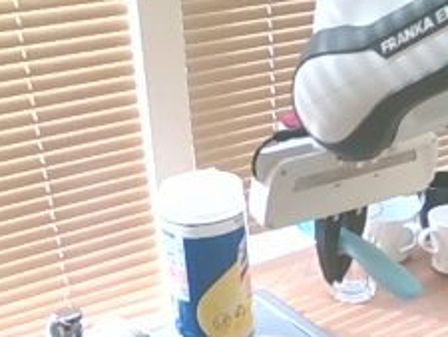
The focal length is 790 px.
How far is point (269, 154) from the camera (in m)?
0.729
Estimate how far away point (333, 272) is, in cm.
84.5
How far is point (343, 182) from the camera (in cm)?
76.9
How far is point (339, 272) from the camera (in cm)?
84.7
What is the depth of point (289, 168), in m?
0.729
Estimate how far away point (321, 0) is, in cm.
68.2
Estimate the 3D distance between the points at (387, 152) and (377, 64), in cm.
24.5
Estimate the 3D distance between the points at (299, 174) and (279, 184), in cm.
2.3
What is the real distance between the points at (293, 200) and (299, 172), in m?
0.029
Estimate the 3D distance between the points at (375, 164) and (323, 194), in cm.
6.2
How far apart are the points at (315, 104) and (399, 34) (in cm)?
8.9
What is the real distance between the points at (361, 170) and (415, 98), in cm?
24.4
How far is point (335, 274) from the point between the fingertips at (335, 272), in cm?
1.6
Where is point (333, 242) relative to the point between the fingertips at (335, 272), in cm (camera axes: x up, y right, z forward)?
3.3, -0.7, -4.3
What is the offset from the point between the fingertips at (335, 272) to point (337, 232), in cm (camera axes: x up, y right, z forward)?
4.4, -0.3, -4.9
